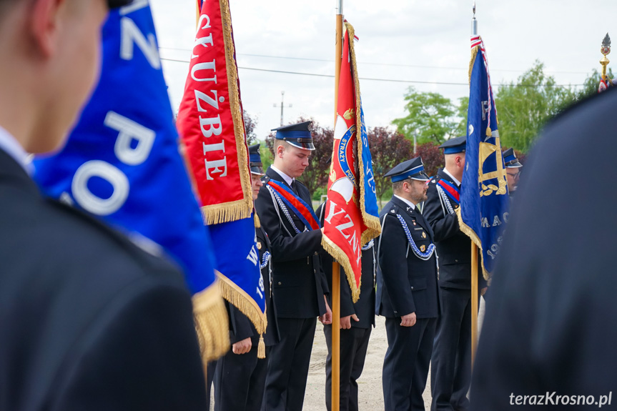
the navy uniform jacket at 292,256 depth from viewpoint - 4.19 metres
deeper object, the white ceremonial cord at 412,243 vs the spot at 108,279 - the white ceremonial cord at 412,243
viewer distance to the red banner with gold trim at 349,176 - 4.27 metres
the blue banner with gold emblem at 482,166 range from camera - 4.83 metres
